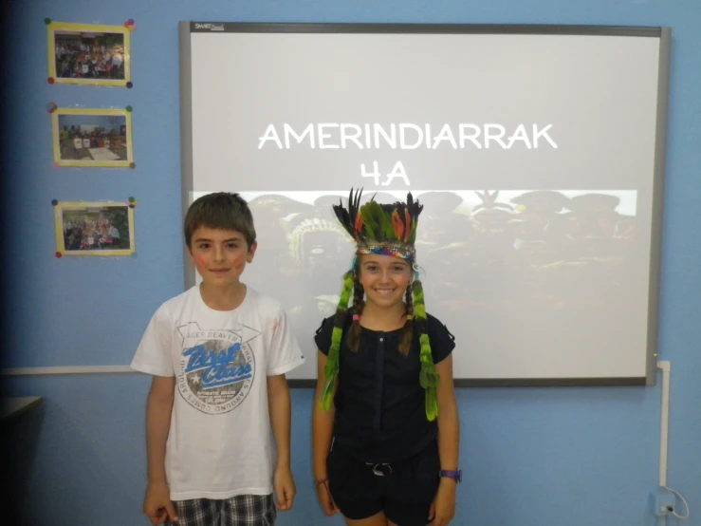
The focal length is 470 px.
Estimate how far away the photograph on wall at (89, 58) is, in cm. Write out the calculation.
Opposite edges: (48, 54), (130, 54)
Physical size ≈ 27.7 cm
Size in the image = 130 - 48 = 82 px
Depth = focal length · physical size / size in the image = 470 · 27.7 / 82 = 158.8 cm
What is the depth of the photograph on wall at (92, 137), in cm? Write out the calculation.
Opposite edges: (52, 137), (132, 137)
Physical size ≈ 27.3 cm
Size in the image = 132 - 52 = 80 px
Depth = focal length · physical size / size in the image = 470 · 27.3 / 80 = 160.4 cm
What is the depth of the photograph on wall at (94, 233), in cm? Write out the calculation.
Opposite edges: (55, 229), (134, 229)
Physical size ≈ 27.5 cm
Size in the image = 134 - 55 = 79 px
Depth = focal length · physical size / size in the image = 470 · 27.5 / 79 = 163.6 cm
